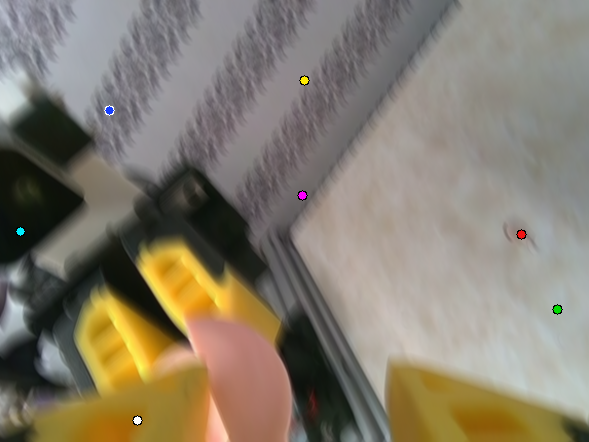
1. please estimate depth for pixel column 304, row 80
67.4cm
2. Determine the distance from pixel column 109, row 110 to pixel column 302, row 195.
35.7cm
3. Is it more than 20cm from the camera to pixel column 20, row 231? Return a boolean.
false
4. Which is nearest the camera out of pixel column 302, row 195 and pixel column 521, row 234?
pixel column 521, row 234
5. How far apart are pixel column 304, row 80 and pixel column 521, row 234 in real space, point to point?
43.1cm
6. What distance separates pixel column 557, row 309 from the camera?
33.2cm
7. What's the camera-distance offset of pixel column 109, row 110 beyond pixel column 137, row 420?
53.7cm
